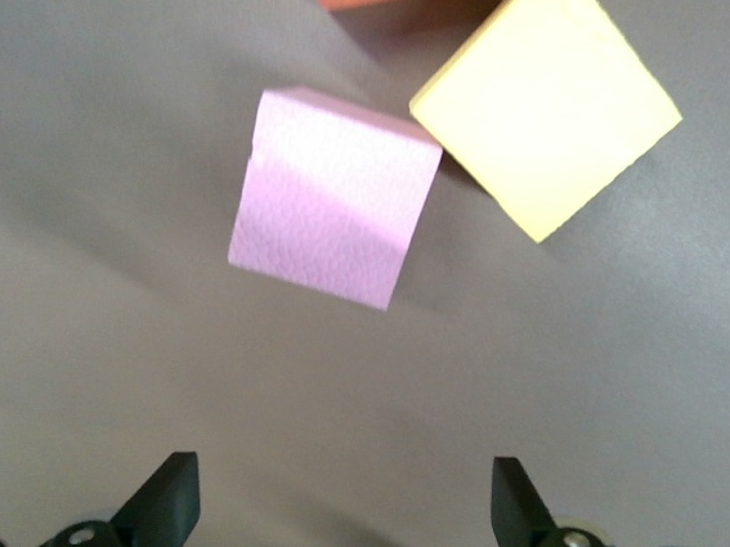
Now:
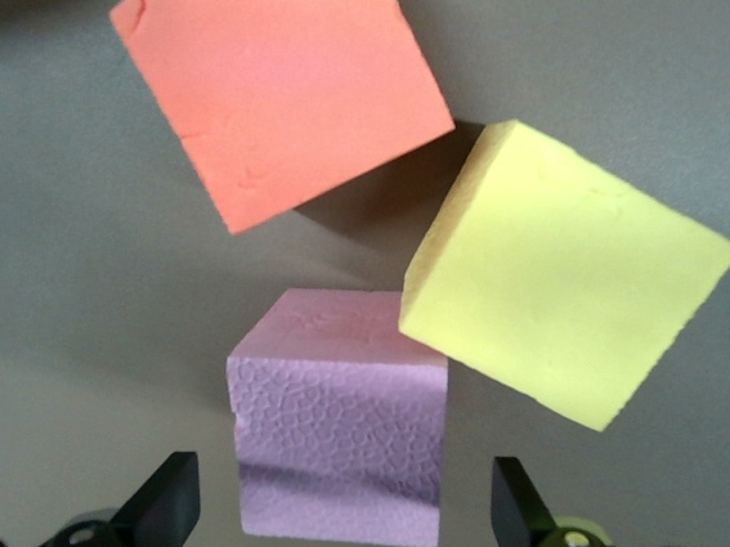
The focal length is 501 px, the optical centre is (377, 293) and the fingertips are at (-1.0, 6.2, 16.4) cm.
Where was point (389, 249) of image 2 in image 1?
[404, 76]
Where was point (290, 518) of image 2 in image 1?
[270, 255]
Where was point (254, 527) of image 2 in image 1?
[237, 258]
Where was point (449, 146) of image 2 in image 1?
[479, 3]
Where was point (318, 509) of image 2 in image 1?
[297, 251]
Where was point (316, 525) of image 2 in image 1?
[290, 266]
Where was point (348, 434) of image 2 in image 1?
[346, 190]
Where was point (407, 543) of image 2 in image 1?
[363, 299]
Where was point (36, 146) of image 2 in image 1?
out of view
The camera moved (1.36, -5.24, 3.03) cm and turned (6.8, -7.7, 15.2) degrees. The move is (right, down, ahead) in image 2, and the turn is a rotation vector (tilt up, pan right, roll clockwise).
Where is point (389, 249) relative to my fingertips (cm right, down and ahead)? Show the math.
Same point in image 1: (404, 76)
Lens distortion: small
Without the rotation = (404, 76) rotated by (-6.8, 7.7, -15.2) degrees = (420, 133)
Shift in y = 133 - 249 = -116 px
Pixels from centre = 133 - 293 = -160 px
Depth = (focal length * move down - pixels from centre * move ahead) / shift = (501 * (-5.24) - (-160) * 3.03) / (-116) = (-2625.24 - (-484.8)) / (-116) = -2140.44 / (-116) = 18.5 cm
Right of the camera = (x - centre x) * depth / focal length = (389 - 377) * 18.5 / 501 = 0.4 cm
Down from the camera = (y - centre y) * depth / focal length = (249 - 293) * 18.5 / 501 = -1.6 cm
From the fingertips = (right, down, depth) - fingertips = (0.4, -1.6, 18.5) - (-1.0, 6.2, 16.4) = (1.4, -7.8, 2.1) cm
Would the fingertips close on that exact spot? no
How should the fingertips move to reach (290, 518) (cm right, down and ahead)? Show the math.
Same point in image 1: (270, 255)
Lens distortion: small
Without the rotation = (270, 255) rotated by (-6.8, 7.7, -15.2) degrees = (340, 334)
Shift in y = 334 - 518 = -184 px
Pixels from centre = 334 - 293 = 41 px
Depth = (focal length * move down - pixels from centre * move ahead) / shift = (501 * (-5.24) - 41 * 3.03) / (-184) = (-2625.24 - 124.23) / (-184) = -2749.47 / (-184) = 14.9 cm
Right of the camera = (x - centre x) * depth / focal length = (290 - 377) * 14.9 / 501 = -2.6 cm
Down from the camera = (y - centre y) * depth / focal length = (518 - 293) * 14.9 / 501 = 6.7 cm
From the fingertips = (right, down, depth) - fingertips = (-2.6, 6.7, 14.9) - (-1.0, 6.2, 16.4) = (-1.6, 0.5, -1.5) cm
Would the fingertips close on that exact spot? yes
